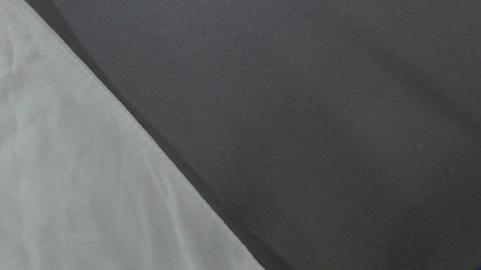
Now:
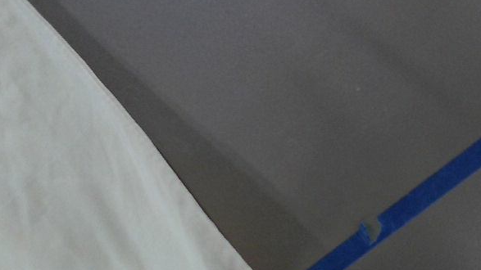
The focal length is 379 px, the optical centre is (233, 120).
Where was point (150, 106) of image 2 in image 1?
[182, 156]
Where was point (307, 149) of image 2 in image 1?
[361, 211]
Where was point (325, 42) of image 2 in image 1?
[381, 92]
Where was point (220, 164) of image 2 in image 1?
[260, 224]
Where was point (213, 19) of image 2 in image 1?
[255, 62]
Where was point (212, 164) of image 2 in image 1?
[252, 225]
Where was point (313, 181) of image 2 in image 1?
[368, 248]
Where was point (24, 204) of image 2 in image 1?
[37, 261]
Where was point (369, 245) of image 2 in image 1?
out of view
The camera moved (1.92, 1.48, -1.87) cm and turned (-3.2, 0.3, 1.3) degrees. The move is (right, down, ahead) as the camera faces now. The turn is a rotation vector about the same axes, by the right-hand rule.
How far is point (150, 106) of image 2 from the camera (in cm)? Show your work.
Match in image 1: (182, 156)
Lens distortion: small
With the camera's turn undone = (182, 156) rotated by (3.2, -0.3, -1.3) degrees = (181, 136)
Shift in x = 181 − 150 = 31 px
Pixels from centre = 181 − 233 = -52 px
Depth = (focal length × move right − pixels from centre × move ahead) ÷ shift = (379 × 1.92 − (-52) × (-1.87)) ÷ 31 = (727.68 − 97.24) ÷ 31 = 630.44 ÷ 31 = 20.3 cm
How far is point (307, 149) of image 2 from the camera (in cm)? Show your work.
Match in image 1: (361, 211)
Lens distortion: small
With the camera's turn undone = (361, 211) rotated by (3.2, -0.3, -1.3) degrees = (359, 186)
Shift in x = 359 − 307 = 52 px
Pixels from centre = 359 − 233 = 126 px
Depth = (focal length × move right − pixels from centre × move ahead) ÷ shift = (379 × 1.92 − 126 × (-1.87)) ÷ 52 = (727.68 − (-235.62)) ÷ 52 = 963.3 ÷ 52 = 18.5 cm
